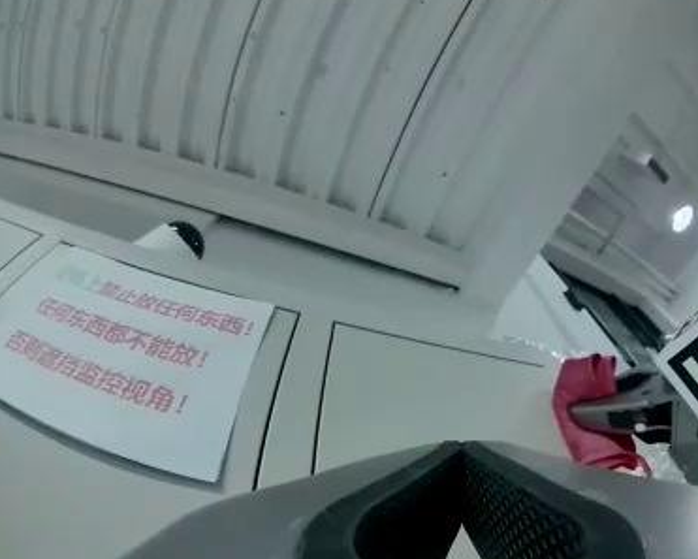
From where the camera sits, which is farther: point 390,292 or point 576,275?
point 576,275

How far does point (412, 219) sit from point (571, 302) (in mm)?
1342

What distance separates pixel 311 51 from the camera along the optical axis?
99.7cm

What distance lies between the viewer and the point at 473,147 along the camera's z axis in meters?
1.089

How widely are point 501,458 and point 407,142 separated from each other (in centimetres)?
125.3

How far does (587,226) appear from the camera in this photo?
9.379 feet

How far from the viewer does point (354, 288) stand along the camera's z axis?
43.82 inches

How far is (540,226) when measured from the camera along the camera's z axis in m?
0.965

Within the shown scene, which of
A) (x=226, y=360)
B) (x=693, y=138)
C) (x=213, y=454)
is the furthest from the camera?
(x=693, y=138)

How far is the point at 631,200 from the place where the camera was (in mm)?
2556

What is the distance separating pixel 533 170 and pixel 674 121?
3.816m

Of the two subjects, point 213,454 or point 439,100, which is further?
point 439,100

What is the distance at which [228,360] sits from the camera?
0.206 meters

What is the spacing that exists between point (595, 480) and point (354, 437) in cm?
15.6

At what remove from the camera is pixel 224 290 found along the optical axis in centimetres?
26.2

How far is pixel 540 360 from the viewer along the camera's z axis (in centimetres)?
29.3

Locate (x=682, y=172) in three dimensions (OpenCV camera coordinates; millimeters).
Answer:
(4429, -1738, 2065)

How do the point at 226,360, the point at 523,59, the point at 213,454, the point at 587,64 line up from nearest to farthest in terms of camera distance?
the point at 213,454, the point at 226,360, the point at 587,64, the point at 523,59

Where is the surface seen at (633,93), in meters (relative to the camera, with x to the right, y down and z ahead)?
(0.988, -0.775, 0.617)

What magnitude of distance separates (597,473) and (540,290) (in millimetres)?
1945

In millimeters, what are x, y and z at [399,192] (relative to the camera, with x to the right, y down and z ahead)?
(214, -395, 1260)

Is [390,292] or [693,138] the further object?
[693,138]

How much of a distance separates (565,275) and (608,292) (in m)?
0.935
